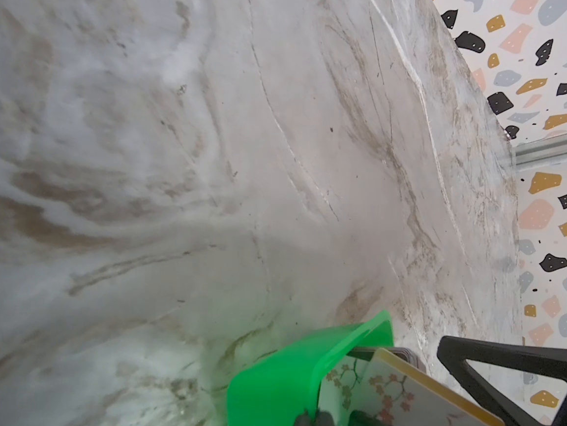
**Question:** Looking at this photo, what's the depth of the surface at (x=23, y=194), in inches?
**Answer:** Approximately 4.1 in.

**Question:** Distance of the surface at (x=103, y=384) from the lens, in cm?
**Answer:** Approximately 11.0 cm.

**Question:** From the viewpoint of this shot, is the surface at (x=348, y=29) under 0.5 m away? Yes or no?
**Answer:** Yes.

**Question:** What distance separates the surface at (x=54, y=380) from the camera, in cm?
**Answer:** Approximately 10.2 cm.

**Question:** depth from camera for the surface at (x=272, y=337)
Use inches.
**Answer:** Approximately 6.2 in.

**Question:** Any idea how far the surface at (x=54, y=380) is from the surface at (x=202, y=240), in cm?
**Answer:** Approximately 6.4 cm.

